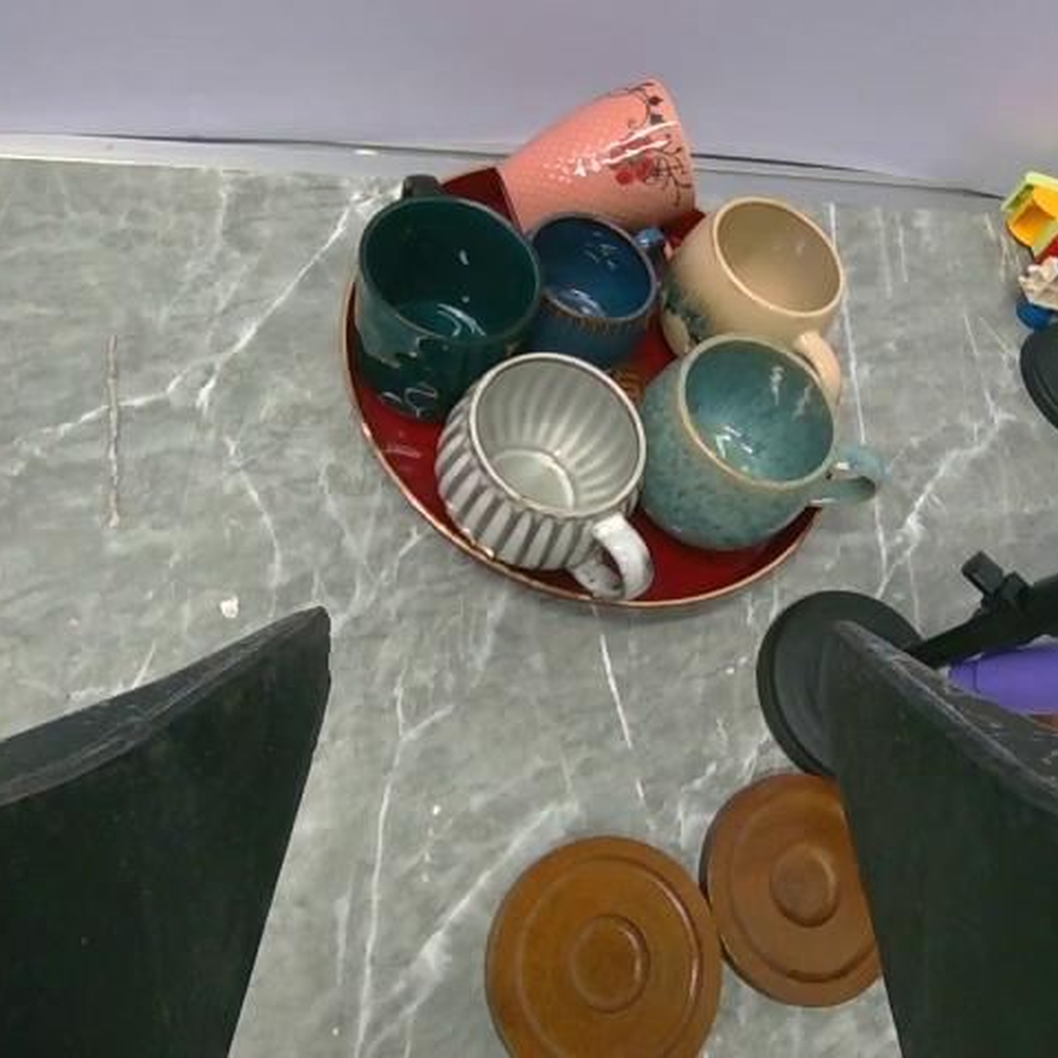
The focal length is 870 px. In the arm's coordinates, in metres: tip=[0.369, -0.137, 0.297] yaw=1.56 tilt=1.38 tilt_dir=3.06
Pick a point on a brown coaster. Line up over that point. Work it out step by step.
Brown coaster: pixel (602, 942)
Going straight down, the gripper lands at: (390, 851)
Error right in the image ~ 0.098 m
Error up in the image ~ -0.034 m
Image right, in the arm's axes = (cos(yaw), sin(yaw)) = (cos(1.56), sin(1.56)) = (0.011, 1.000)
Image up, in the arm's axes = (-sin(yaw), cos(yaw)) = (-1.000, 0.011)
Move = error right * image right + error up * image up = 0.098 * (0.011, 1.000) + (-0.034) * (-1.000, 0.011) = (0.035, 0.098) m
Target = tip + move = (0.369, -0.137) + (0.035, 0.098) = (0.404, -0.039) m
Length of the move = sqrt(0.035**2 + 0.098**2) = 0.104 m
Lined up to begin with (within 0.02 m)? 0.104 >= 0.02, so no
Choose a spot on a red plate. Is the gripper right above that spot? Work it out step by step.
Red plate: pixel (691, 574)
Going straight down, the gripper lands at: (390, 851)
Error right in the image ~ 0.141 m
Error up in the image ~ 0.152 m
Image right, in the arm's axes = (cos(yaw), sin(yaw)) = (cos(1.56), sin(1.56)) = (0.011, 1.000)
Image up, in the arm's axes = (-sin(yaw), cos(yaw)) = (-1.000, 0.011)
Move = error right * image right + error up * image up = 0.141 * (0.011, 1.000) + 0.152 * (-1.000, 0.011) = (-0.150, 0.143) m
Target = tip + move = (0.369, -0.137) + (-0.150, 0.143) = (0.219, 0.006) m
Length of the move = sqrt((-0.150)**2 + 0.143**2) = 0.207 m
Lined up (within 0.02 m)? 0.207 >= 0.02, so no
